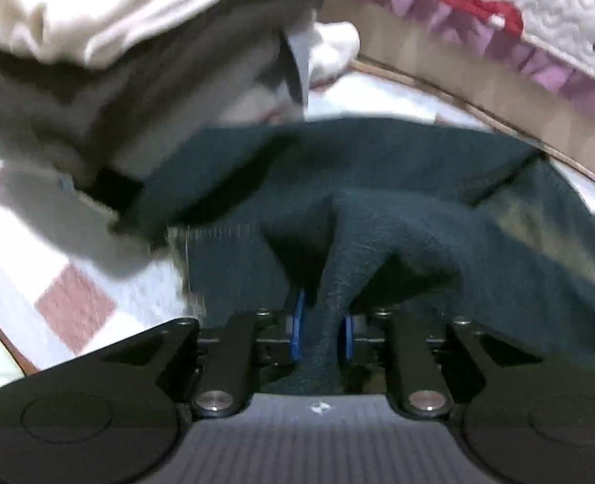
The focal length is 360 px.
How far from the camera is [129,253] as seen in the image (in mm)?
299

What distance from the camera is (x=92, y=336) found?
24.6cm

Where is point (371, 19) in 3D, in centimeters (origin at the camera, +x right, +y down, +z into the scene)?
(9.8, -30.3, 41.9)

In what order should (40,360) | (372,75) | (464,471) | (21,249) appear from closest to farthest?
(464,471)
(40,360)
(21,249)
(372,75)

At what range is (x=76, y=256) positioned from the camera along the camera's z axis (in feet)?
0.96

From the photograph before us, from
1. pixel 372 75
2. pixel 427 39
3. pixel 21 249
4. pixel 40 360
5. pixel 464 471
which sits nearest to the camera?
pixel 464 471

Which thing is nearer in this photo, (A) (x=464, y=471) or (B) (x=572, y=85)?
(A) (x=464, y=471)

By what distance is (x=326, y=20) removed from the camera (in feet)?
1.45

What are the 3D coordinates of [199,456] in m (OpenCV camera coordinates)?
(-0.016, 0.035, 0.050)

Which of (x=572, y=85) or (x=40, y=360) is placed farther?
(x=572, y=85)

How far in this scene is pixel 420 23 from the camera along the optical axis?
38.6cm

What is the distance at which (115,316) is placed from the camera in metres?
0.26

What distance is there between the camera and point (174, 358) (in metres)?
0.08

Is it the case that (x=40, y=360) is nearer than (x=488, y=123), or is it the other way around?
(x=40, y=360)

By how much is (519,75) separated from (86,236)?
0.54 meters

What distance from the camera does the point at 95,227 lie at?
31.2cm

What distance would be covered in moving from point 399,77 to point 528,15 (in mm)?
215

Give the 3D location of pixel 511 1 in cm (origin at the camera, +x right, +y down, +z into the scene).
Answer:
(25.8, -28.8, 30.9)

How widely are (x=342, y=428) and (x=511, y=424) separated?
30 millimetres

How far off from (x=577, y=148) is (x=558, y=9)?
204mm

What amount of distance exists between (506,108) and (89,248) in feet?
1.75

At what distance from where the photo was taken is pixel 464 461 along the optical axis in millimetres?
45

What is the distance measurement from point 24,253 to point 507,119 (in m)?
0.62
